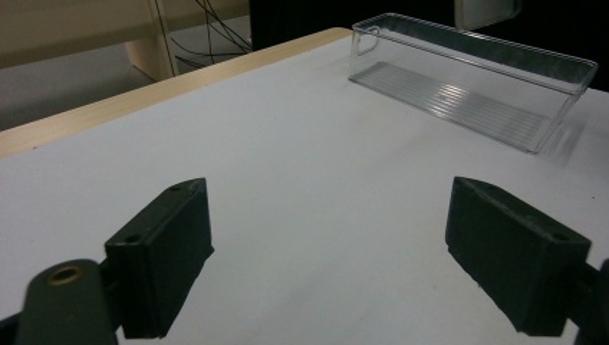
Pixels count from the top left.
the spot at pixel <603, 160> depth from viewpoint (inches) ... 13.1
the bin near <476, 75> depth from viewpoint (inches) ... 14.3
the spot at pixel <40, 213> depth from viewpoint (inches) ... 9.6
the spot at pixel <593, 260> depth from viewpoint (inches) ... 9.2
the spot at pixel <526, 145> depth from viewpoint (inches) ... 13.2
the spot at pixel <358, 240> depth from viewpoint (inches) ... 9.4
